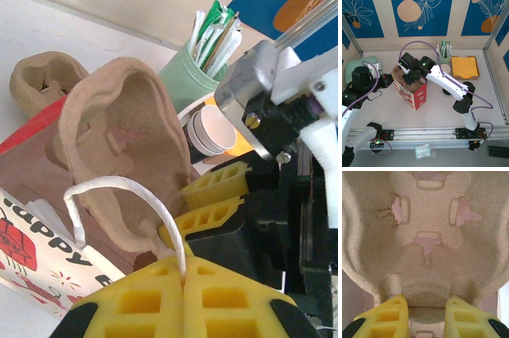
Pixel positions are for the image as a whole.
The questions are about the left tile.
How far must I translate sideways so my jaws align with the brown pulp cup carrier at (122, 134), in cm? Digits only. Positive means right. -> -4.4
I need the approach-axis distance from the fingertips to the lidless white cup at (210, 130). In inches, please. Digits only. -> 15.1
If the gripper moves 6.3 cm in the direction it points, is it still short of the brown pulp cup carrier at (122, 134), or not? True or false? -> True.
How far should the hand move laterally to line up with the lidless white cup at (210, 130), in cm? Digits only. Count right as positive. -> 4.9
